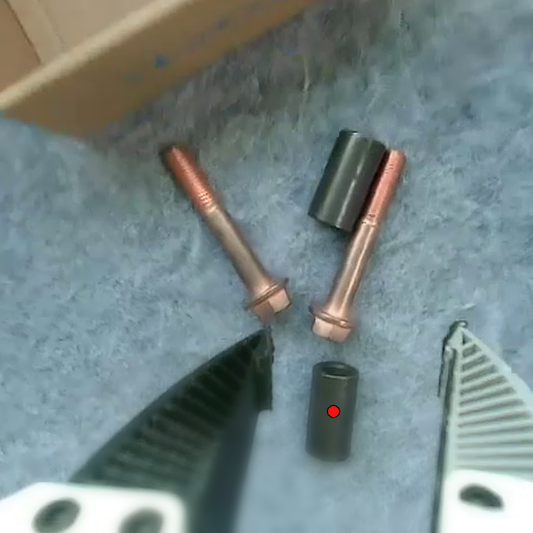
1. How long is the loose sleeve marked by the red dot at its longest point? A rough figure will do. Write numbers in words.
Thirty-seven millimetres
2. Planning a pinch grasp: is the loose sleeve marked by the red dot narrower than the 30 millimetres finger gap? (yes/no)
Yes
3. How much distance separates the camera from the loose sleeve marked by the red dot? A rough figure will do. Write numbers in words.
One hundred eighty-nine millimetres
